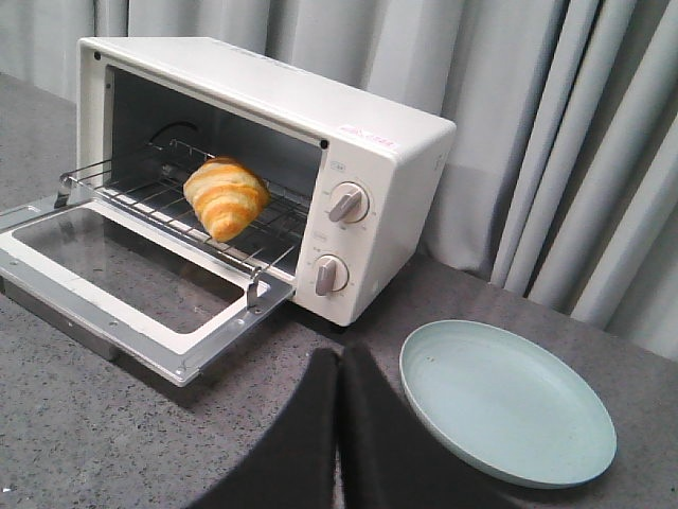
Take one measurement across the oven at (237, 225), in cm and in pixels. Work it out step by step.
Real size ≈ 37.2 cm
Edge pixels: (74, 169), (390, 279)
Apparent size = sqrt((390 - 74)^2 + (279 - 169)^2) = 335 px
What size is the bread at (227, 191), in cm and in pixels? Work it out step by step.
Real size ≈ 7.1 cm
Edge pixels: (199, 219), (248, 171)
Apparent size = sqrt((248 - 199)^2 + (219 - 171)^2) = 69 px
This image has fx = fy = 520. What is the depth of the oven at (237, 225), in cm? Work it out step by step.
Depth = focal length * real size / apparent size = 520 * 37.2 / 335 = 57.7 cm
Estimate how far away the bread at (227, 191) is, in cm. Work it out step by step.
Depth = focal length * real size / apparent size = 520 * 7.1 / 69 = 53.5 cm
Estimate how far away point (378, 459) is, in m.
0.070
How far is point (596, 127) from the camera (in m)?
0.631
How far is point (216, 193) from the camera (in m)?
0.514
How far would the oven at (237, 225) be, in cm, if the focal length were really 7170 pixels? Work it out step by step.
Depth = focal length * real size / apparent size = 7170 * 37.2 / 335 = 796.2 cm
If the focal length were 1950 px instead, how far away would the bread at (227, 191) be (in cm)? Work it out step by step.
Depth = focal length * real size / apparent size = 1950 * 7.1 / 69 = 200.7 cm
